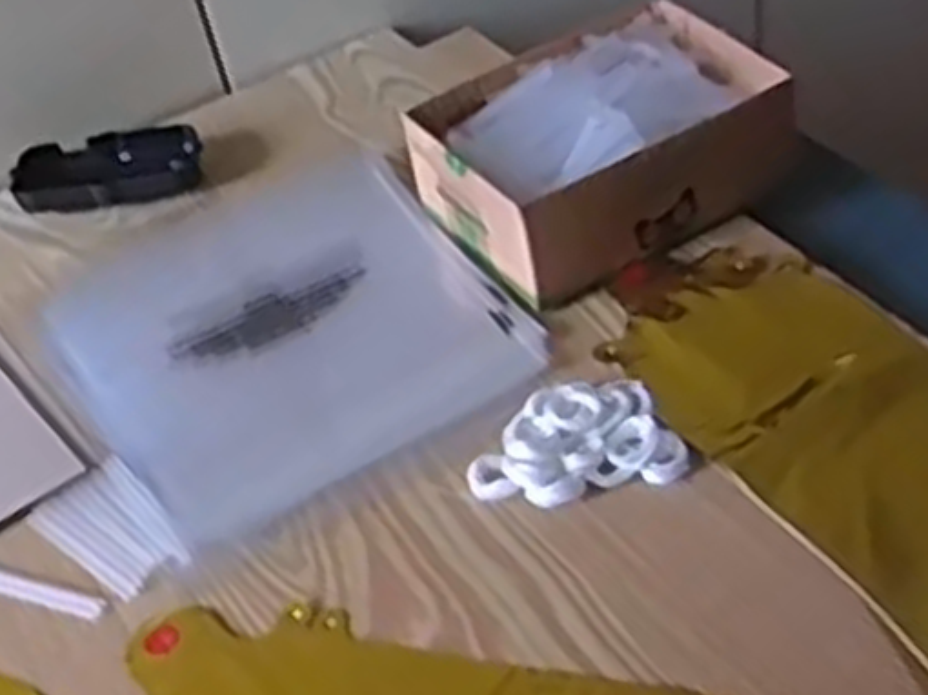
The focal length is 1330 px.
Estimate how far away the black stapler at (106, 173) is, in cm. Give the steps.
Endpoints: (10, 183), (200, 157)
Actual size ≈ 11.6 cm
Size in pixels = √((200 - 10)² + (183 - 157)²) = 192 px
Depth = focal length × actual size / size in pixels = 1330 × 11.6 / 192 = 80.4 cm
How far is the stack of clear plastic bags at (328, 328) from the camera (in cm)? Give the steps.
Endpoints: (102, 440), (461, 248)
Actual size ≈ 21.9 cm
Size in pixels = √((461 - 102)² + (440 - 248)²) = 407 px
Depth = focal length × actual size / size in pixels = 1330 × 21.9 / 407 = 71.6 cm
